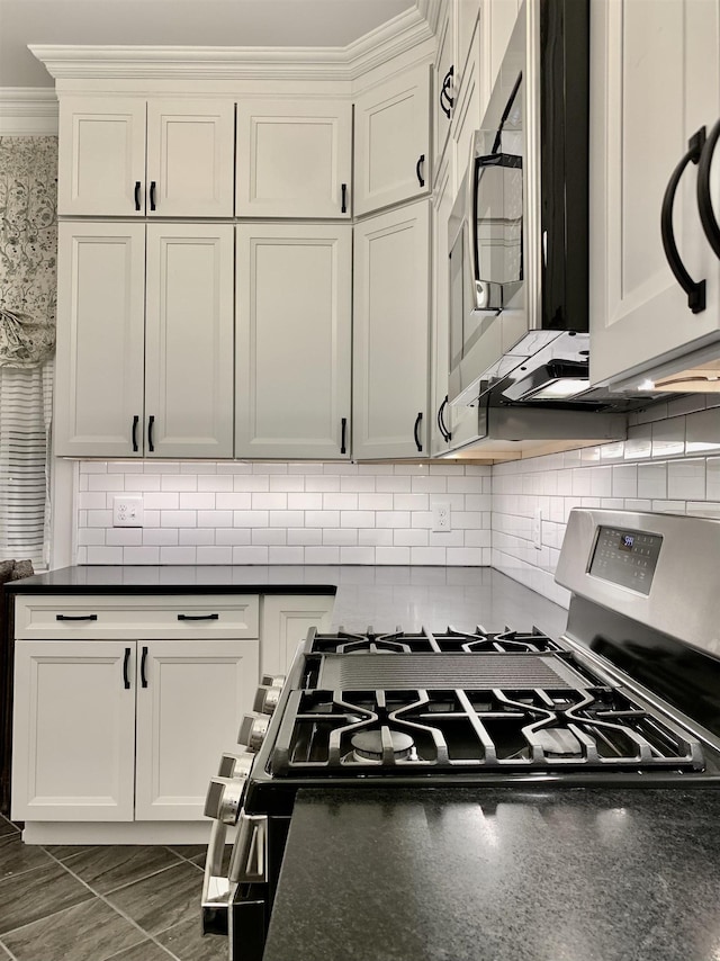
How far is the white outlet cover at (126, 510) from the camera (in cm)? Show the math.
Edge pixels: (128, 495), (128, 528)
True span: about 14.0 cm
Span in the image = 528 - 495 = 33 px
Focal length: about 700 px
Depth = focal length * true span / span in the image = 700 * 14.0 / 33 = 297.0 cm
